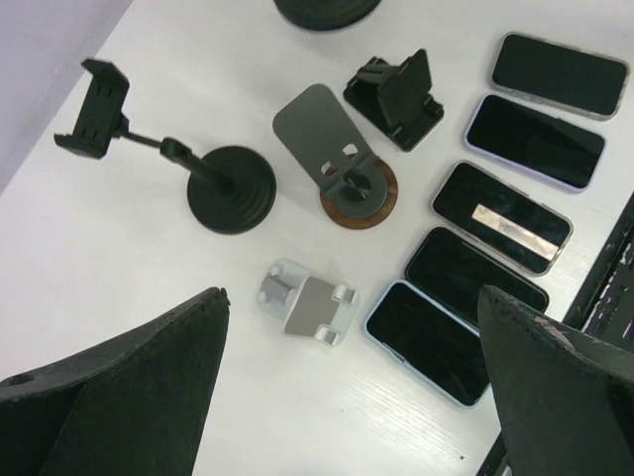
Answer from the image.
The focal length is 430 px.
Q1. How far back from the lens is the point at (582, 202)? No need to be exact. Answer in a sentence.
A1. The distance from the camera to the point at (582, 202) is 18 inches.

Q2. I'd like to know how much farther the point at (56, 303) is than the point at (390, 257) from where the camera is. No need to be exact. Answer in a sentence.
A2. How much farther the point at (56, 303) is than the point at (390, 257) from the camera: 3 inches.

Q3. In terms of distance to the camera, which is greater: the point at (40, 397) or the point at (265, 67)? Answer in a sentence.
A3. Of the point at (40, 397) and the point at (265, 67), the more distant from the viewpoint is the point at (265, 67).

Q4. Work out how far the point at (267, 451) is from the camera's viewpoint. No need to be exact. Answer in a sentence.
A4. Along the camera's viewing axis, the point at (267, 451) is 19 inches out.

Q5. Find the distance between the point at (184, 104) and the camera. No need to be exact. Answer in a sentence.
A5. Judging by eye, the point at (184, 104) is 23 inches from the camera.

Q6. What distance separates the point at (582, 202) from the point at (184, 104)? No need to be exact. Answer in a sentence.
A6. The segment joining the point at (582, 202) and the point at (184, 104) has a length of 20 inches.

